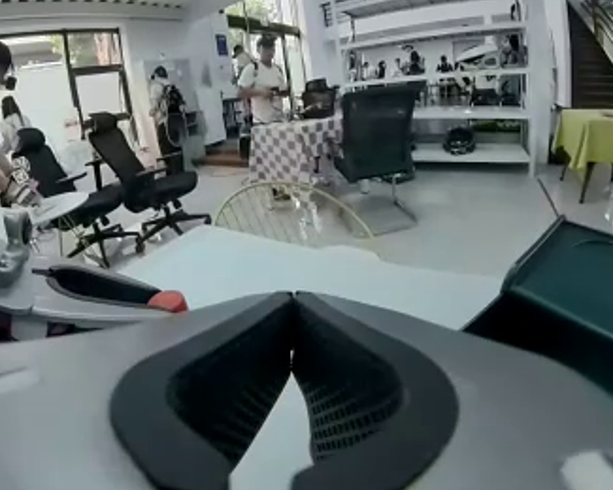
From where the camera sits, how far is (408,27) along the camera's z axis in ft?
18.750

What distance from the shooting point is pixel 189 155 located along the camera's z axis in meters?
4.439

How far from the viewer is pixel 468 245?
172.2 cm

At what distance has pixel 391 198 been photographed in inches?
95.87

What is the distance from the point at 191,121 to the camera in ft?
14.082

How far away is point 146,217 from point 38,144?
4.025 ft

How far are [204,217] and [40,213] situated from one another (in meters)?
1.444

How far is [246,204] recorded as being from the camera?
9.156 ft

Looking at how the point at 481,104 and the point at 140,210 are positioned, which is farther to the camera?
the point at 481,104

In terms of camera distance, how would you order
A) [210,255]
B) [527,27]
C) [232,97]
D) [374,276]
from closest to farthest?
1. [374,276]
2. [210,255]
3. [527,27]
4. [232,97]

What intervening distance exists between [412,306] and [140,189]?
2.220 meters

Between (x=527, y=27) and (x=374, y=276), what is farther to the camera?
(x=527, y=27)

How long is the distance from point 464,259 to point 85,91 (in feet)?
17.015

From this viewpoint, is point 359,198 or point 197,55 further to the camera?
point 197,55

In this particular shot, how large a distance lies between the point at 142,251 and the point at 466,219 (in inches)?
100.52

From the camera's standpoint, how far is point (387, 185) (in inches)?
106.56

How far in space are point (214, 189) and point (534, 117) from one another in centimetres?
368.2

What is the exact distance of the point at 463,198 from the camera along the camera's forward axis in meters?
2.237

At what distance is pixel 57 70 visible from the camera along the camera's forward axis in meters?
2.742

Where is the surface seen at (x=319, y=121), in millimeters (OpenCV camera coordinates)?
(101, -887, 1924)

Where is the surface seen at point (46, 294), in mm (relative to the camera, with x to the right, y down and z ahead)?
(-152, 41, 139)

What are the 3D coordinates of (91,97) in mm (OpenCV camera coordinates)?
(-3394, -2077, 3333)

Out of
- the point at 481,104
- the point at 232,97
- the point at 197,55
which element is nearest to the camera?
the point at 481,104
